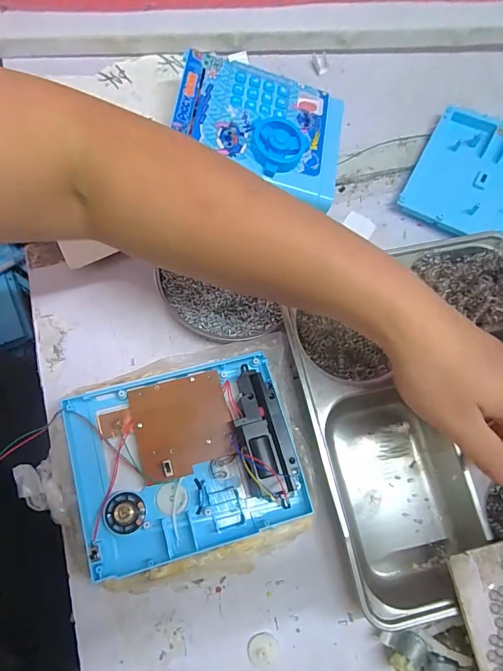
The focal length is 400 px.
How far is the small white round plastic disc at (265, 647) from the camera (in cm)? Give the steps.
Endpoints: (263, 631), (263, 666)
True size ≈ 2.6 cm
Apparent size = 666 − 631 = 35 px
Distance from the camera = focal length × true size ÷ apparent size = 400 × 2.6 ÷ 35 = 29.7 cm
